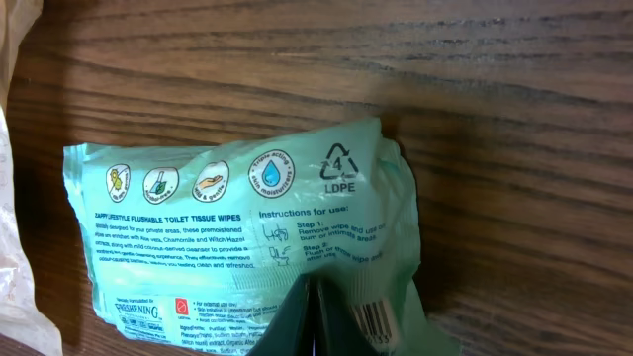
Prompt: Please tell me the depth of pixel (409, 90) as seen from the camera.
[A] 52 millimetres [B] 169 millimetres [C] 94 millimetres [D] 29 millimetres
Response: C

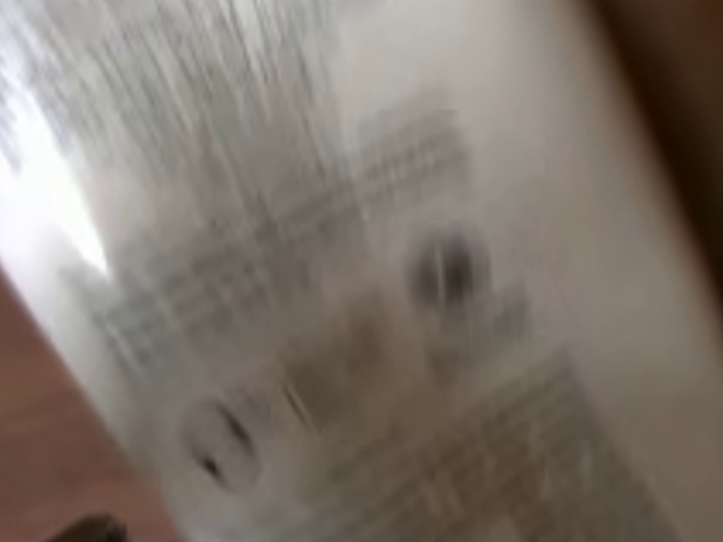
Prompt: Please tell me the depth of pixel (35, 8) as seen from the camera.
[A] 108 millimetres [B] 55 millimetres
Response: A

